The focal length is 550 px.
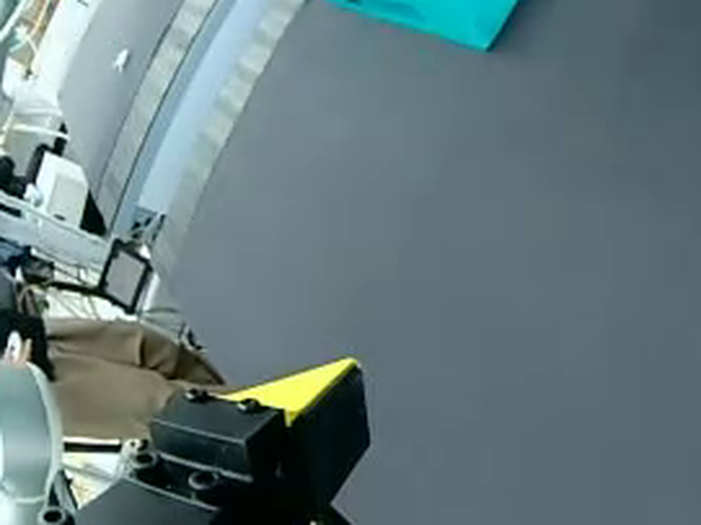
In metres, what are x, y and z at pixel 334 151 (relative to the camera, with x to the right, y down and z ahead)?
(-0.027, -0.167, 0.832)

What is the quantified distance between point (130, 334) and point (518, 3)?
1497 millimetres

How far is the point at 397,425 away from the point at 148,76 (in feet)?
4.12

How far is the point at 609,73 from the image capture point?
0.55 meters

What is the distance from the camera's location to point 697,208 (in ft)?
1.52

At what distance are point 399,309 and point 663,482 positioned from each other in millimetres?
379

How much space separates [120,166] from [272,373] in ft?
3.00

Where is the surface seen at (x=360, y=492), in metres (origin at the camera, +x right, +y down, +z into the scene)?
(-0.009, 0.313, 0.709)

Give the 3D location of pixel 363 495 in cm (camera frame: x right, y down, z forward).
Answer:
(-0.5, 31.5, 70.5)

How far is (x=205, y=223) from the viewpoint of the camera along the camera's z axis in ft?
3.46

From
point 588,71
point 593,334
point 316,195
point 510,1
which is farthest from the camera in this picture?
point 316,195

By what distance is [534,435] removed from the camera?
0.55 metres

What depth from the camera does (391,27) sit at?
0.80 meters

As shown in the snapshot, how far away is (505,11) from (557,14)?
76 millimetres

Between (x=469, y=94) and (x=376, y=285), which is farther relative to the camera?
(x=376, y=285)

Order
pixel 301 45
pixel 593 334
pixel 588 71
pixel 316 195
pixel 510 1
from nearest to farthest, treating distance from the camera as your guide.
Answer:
pixel 593 334, pixel 588 71, pixel 510 1, pixel 316 195, pixel 301 45

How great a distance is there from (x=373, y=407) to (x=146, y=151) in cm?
101.5

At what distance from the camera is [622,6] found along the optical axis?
21.46 inches

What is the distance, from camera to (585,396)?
0.52m

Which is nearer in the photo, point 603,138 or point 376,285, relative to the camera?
point 603,138

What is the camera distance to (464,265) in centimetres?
64.2

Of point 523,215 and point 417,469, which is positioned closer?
point 523,215

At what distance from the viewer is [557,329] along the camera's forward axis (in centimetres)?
55.1
